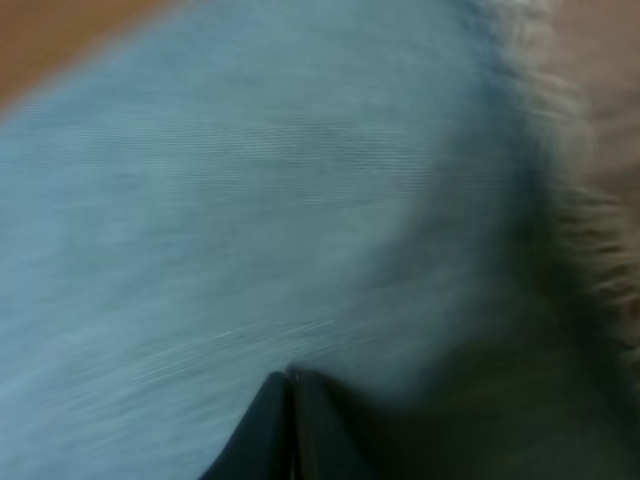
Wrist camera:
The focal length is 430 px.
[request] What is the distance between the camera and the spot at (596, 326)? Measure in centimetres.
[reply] 8.3 cm
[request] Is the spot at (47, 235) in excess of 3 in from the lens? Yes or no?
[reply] yes
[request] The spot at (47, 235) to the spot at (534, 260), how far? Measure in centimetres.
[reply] 13.9 cm
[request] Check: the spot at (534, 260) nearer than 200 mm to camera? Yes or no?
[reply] yes
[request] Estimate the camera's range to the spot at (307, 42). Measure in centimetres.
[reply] 10.3 cm
